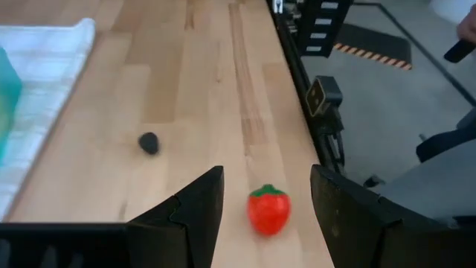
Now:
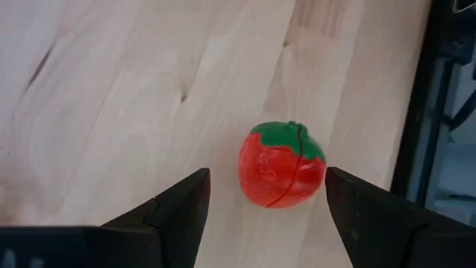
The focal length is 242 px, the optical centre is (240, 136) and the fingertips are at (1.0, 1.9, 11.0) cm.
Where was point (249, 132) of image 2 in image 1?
[246, 199]
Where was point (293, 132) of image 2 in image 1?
[267, 188]
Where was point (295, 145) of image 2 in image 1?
[271, 192]
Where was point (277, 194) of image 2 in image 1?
[273, 218]
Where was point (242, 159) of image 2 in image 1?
[249, 212]
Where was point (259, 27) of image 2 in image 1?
[229, 151]
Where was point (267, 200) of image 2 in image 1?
[270, 225]
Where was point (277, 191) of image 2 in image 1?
[272, 217]
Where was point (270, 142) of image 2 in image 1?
[259, 196]
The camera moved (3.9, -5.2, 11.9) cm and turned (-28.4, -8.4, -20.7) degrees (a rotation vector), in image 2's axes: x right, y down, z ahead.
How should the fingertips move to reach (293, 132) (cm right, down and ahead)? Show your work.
Match in image 1: (267, 188)
Lens distortion: small
Without the rotation = (267, 188) rotated by (28.4, 8.4, 20.7) degrees = (305, 81)
Shift in y = 81 − 132 = -51 px
Pixels from centre = 81 − 136 = -55 px
Depth = (focal length × move down − pixels from centre × move ahead) ÷ shift = (242 × (-5.2) − (-55) × 11.9) ÷ (-51) = (-1258.4 − (-654.5)) ÷ (-51) = -603.9 ÷ (-51) = 11.8 cm
Right of the camera = (x − centre x) × depth ÷ focal length = (293 − 240) × 11.8 ÷ 242 = 2.6 cm
Down from the camera = (y − centre y) × depth ÷ focal length = (132 − 136) × 11.8 ÷ 242 = -0.2 cm
From the fingertips = (right, down, depth) − fingertips = (2.6, -0.2, 11.8) − (1.0, 1.9, 11.0) = (1.6, -2.1, 0.8) cm
If I closed now, would that point be between the fingertips? no
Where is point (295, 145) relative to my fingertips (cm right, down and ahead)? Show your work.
Match in image 1: (271, 192)
Lens distortion: small
Without the rotation = (271, 192) rotated by (28.4, 8.4, 20.7) degrees = (307, 86)
Shift in y = 86 − 145 = -59 px
Pixels from centre = 86 − 136 = -50 px
Depth = (focal length × move down − pixels from centre × move ahead) ÷ shift = (242 × (-5.2) − (-50) × 11.9) ÷ (-59) = (-1258.4 − (-595)) ÷ (-59) = -663.4 ÷ (-59) = 11.2 cm
Right of the camera = (x − centre x) × depth ÷ focal length = (295 − 240) × 11.2 ÷ 242 = 2.5 cm
Down from the camera = (y − centre y) × depth ÷ focal length = (145 − 136) × 11.2 ÷ 242 = 0.4 cm
From the fingertips = (right, down, depth) − fingertips = (2.5, 0.4, 11.2) − (1.0, 1.9, 11.0) = (1.5, -1.5, 0.2) cm
If I closed now, would that point be between the fingertips? maybe
